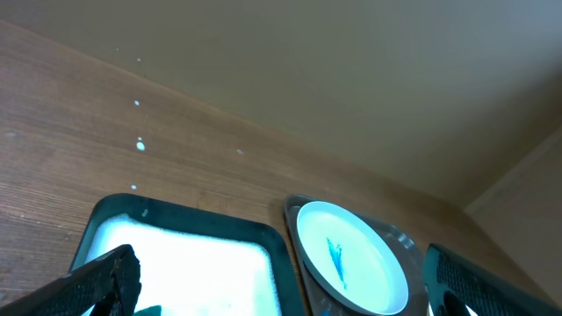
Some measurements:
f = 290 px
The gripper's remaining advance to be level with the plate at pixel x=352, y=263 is 0.228 m.
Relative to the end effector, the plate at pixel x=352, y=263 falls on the right.
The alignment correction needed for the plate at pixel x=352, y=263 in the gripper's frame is 0.101 m right and 0.241 m down.
